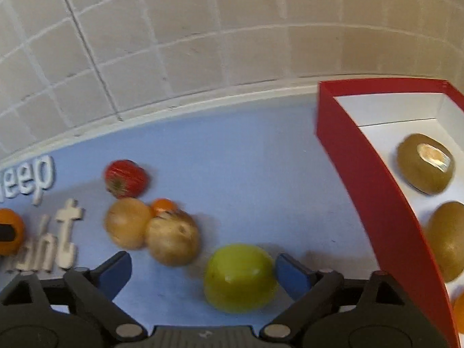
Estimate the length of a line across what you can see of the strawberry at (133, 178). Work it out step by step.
Real size ≈ 4.8 cm
Endpoints: (104, 180), (150, 177)
Size in pixels = √((150 − 104)² + (180 − 177)²) = 46 px
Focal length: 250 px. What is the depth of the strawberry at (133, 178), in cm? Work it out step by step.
Distance from the camera = focal length × real size ÷ size in pixels = 250 × 4.8 ÷ 46 = 26.1 cm
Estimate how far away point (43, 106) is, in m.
0.285
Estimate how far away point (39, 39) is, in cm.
21.1
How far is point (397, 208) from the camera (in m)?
0.134
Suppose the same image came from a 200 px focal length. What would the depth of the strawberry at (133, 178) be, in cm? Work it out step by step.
Distance from the camera = focal length × real size ÷ size in pixels = 200 × 4.8 ÷ 46 = 20.9 cm
